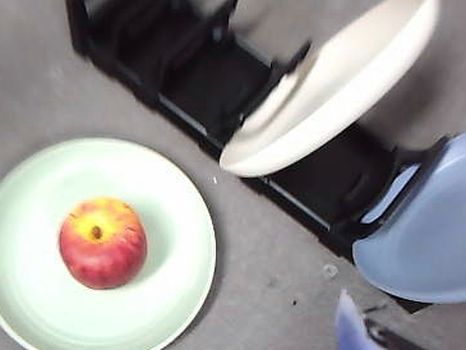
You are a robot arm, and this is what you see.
<question>Of the two objects the green plate at x=73, y=325 and the apple, which is shorter lengthwise in real life?</question>
<answer>The apple.</answer>
<question>For the apple at x=104, y=245 to reach the location of the green plate at x=73, y=325, what distances along the camera's left/right, up/down and forward/back are needed? Use millimetres.</question>
<answer>29 mm left, then 69 mm down, then 43 mm forward.</answer>
